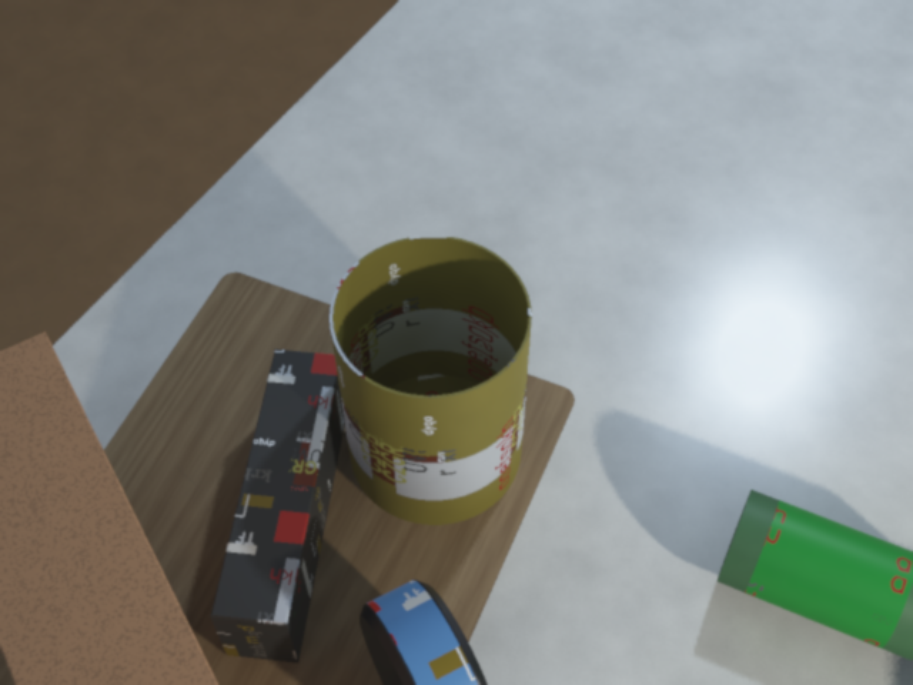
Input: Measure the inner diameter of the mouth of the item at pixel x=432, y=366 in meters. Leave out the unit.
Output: 0.096
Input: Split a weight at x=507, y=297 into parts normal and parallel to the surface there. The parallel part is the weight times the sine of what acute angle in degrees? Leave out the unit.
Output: 90
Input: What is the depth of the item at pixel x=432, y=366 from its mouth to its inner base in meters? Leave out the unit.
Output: 0.128
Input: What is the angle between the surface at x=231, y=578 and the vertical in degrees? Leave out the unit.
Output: 90
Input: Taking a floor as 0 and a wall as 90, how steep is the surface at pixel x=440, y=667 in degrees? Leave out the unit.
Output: 19
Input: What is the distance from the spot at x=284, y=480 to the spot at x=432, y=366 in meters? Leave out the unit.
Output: 0.130
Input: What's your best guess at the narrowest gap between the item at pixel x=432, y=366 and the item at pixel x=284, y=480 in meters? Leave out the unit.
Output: 0.005
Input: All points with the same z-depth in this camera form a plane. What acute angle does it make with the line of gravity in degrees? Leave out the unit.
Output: 55
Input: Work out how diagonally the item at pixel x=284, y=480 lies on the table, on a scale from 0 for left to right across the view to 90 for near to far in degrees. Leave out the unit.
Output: 83
